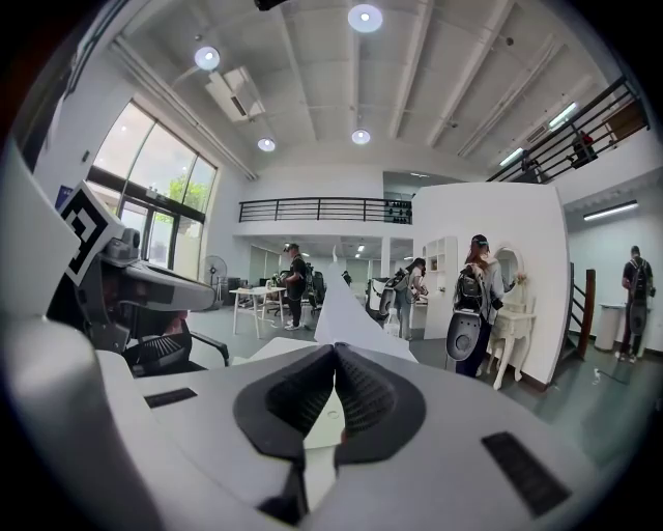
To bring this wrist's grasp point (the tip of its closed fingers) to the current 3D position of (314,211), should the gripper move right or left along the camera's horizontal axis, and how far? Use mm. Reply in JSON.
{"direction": "left", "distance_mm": 681}

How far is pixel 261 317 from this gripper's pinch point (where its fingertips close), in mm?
4279

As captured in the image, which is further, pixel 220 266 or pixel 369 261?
pixel 369 261

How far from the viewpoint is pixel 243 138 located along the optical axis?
4.441m

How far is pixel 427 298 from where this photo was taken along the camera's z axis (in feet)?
9.223

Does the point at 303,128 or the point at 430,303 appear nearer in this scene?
the point at 430,303

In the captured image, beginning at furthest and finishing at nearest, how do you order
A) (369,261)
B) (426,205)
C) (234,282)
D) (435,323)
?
(369,261) > (234,282) > (426,205) > (435,323)

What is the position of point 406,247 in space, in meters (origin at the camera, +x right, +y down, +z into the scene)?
(2.643, -0.744, 5.413)

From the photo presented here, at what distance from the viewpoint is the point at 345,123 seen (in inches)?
170.67

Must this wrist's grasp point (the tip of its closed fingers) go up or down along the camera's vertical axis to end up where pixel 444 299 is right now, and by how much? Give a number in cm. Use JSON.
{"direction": "down", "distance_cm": 56.8}

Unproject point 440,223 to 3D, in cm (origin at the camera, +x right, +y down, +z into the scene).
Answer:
(250.7, -104.2, 321.3)

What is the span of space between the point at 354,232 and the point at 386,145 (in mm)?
3755

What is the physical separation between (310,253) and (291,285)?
3813mm

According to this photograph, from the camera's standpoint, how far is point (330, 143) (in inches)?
202.55

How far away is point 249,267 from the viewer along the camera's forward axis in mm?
6179

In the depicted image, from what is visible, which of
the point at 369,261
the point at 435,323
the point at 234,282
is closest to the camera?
the point at 435,323

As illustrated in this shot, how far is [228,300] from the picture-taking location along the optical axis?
454.5 cm

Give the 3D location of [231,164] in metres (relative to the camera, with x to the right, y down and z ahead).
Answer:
(-3.862, -3.890, 4.658)

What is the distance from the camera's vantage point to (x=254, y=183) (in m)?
5.475

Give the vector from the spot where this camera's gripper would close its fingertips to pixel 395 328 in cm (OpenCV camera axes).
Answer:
(27.7, 21.5, 53.9)

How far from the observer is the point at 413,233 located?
4.689 m

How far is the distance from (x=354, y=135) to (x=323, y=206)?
100.53 inches

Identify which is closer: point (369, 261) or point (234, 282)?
point (234, 282)

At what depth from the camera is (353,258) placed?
21.655 ft

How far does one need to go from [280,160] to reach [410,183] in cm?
524.2

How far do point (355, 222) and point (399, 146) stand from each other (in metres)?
3.601

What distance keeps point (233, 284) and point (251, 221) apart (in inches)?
96.05
